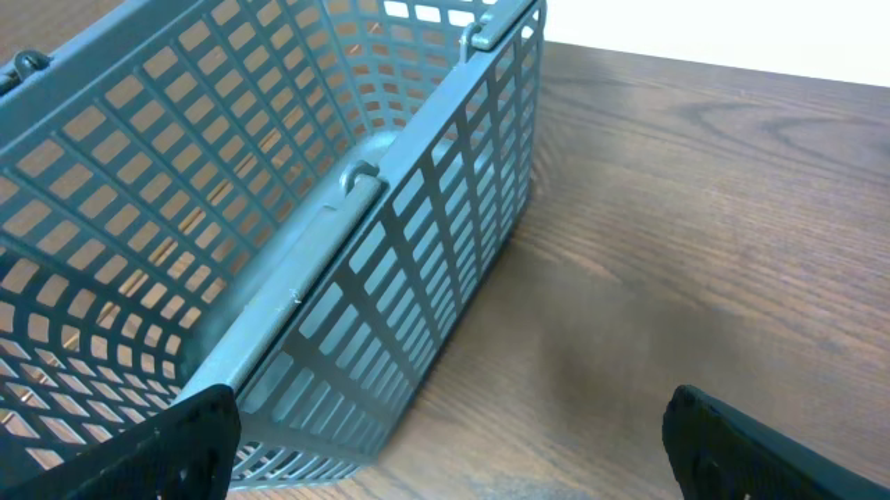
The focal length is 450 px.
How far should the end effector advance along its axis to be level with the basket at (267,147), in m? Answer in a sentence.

Only counting the approach direction, the basket at (267,147) is forward of the fingertip plane by 0.382 m.

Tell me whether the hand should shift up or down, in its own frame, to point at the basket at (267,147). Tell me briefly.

It's down.

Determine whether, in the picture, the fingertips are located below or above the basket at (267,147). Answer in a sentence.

In the picture, the fingertips are below the basket at (267,147).

